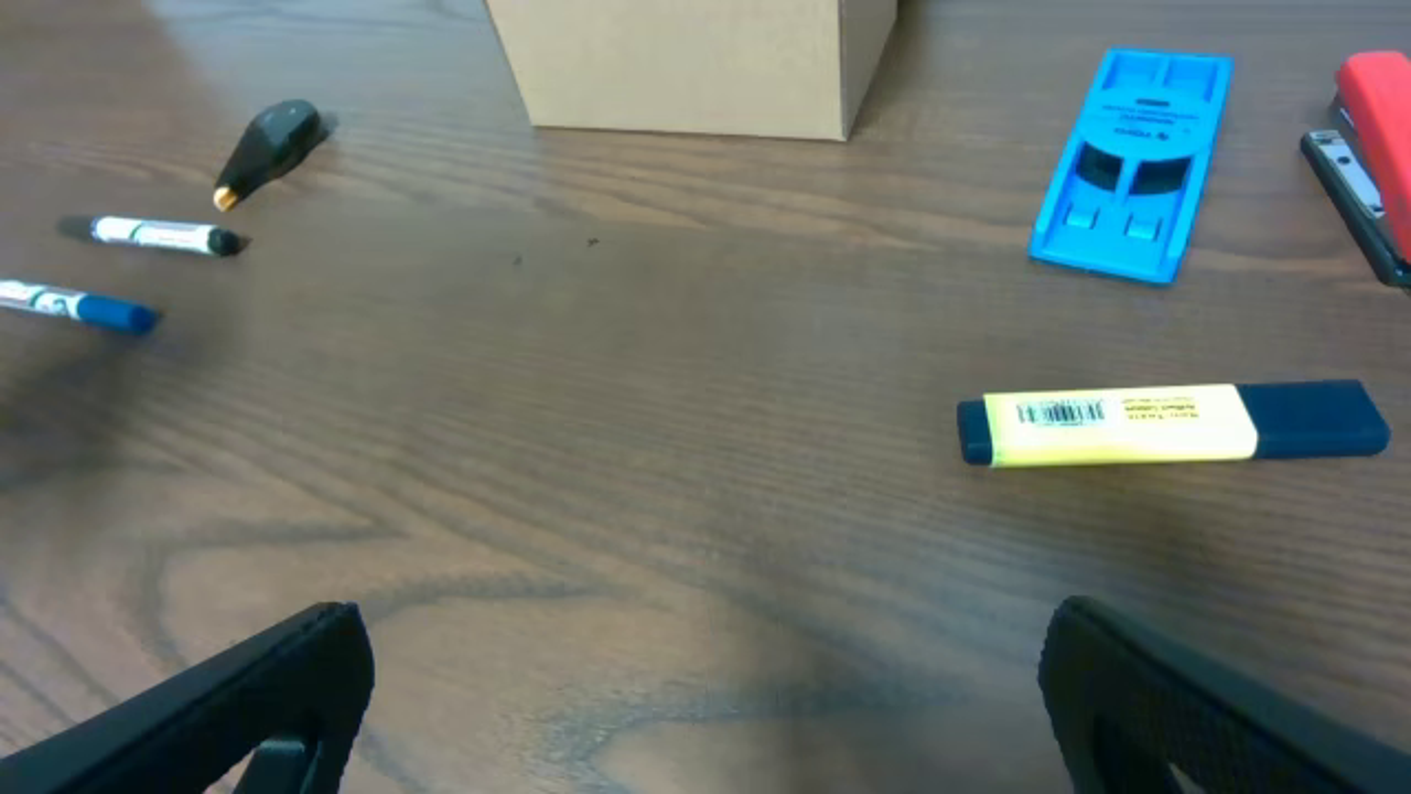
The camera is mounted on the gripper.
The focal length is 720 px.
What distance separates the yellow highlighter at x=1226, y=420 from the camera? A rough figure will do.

0.21 m.

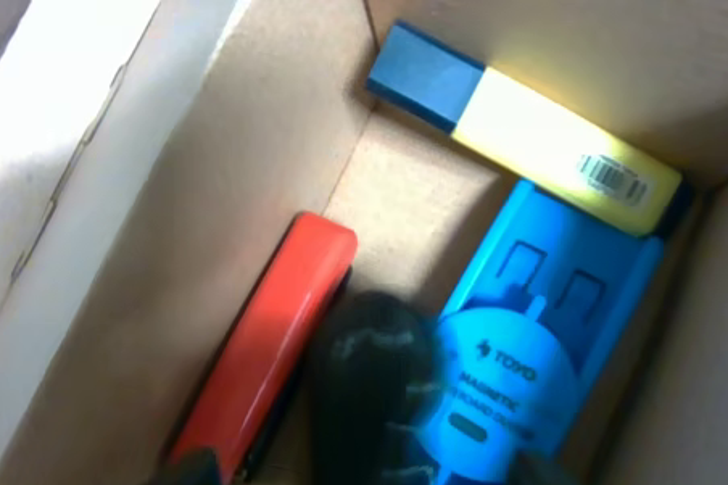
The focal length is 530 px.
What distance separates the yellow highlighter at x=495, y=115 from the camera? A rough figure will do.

0.17 m.

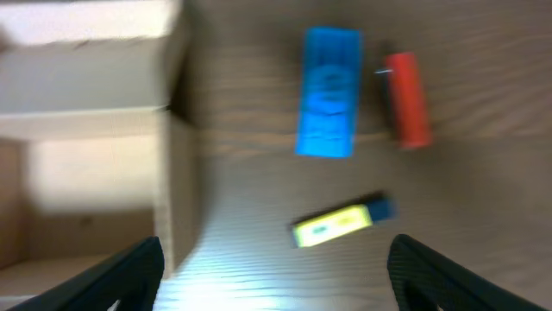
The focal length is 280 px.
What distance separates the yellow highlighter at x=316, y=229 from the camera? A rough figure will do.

0.30 m.

